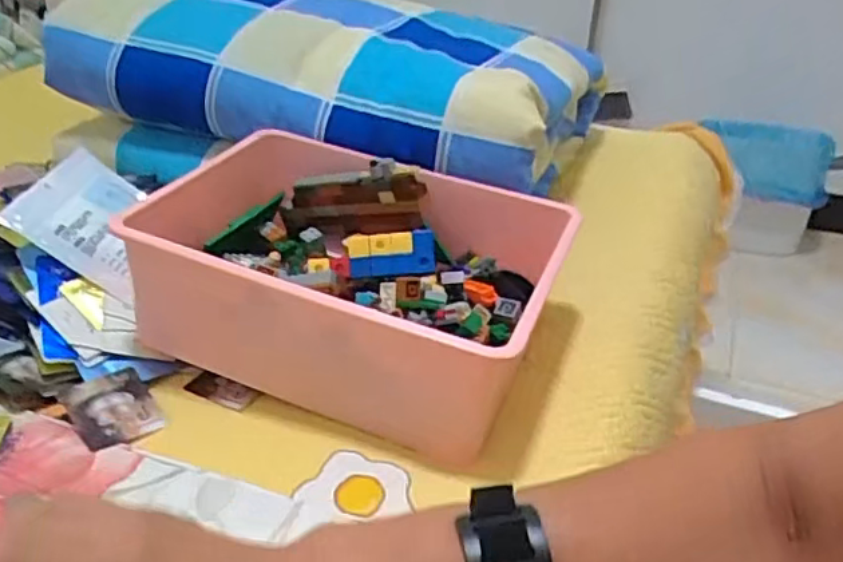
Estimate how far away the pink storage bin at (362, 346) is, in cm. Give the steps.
Opposite edges: (117, 216), (517, 373)
Physical size ≈ 35.0 cm
Size in the image = √((517 − 117)² + (373 − 216)²) = 430 px
Focal length ≈ 770 px
Distance = focal length × physical size / size in the image = 770 × 35.0 / 430 = 62.7 cm
